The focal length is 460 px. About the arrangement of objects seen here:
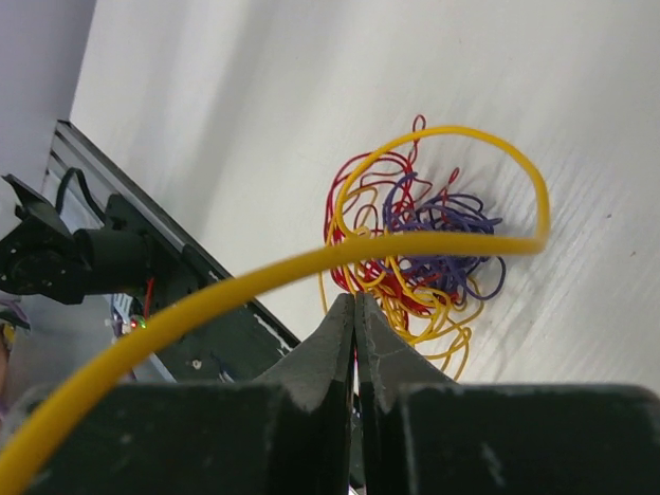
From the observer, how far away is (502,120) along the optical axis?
24.5 cm

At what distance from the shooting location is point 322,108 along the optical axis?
33.1 cm

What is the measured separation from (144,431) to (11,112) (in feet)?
2.376

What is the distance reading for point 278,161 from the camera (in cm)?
36.0

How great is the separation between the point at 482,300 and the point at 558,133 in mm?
95

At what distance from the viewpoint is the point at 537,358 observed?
0.753 feet

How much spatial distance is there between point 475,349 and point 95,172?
50.1 cm

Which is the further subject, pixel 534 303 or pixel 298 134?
pixel 298 134

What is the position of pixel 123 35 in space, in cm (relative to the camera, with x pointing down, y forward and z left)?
(-24.0, 53.0, 23.3)

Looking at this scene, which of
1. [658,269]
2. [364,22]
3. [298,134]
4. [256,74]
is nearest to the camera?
[658,269]

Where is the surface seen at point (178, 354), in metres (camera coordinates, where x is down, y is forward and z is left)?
(0.100, 0.433, 0.140)

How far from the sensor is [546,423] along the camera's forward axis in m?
0.031

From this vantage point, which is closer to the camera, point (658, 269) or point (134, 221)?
point (658, 269)

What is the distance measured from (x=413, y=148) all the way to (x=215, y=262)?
0.724 ft

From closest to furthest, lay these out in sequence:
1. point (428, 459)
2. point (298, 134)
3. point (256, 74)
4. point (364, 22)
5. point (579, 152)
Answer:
point (428, 459)
point (579, 152)
point (364, 22)
point (298, 134)
point (256, 74)

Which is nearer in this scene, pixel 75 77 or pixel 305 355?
pixel 305 355

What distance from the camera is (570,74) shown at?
0.222 metres

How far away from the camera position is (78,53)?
2.048ft

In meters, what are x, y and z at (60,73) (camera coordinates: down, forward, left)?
(-0.230, 0.624, 0.355)

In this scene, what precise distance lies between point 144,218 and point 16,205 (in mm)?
134

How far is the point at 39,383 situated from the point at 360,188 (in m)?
0.605

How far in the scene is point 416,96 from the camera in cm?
28.1

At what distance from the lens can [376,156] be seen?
28.1cm
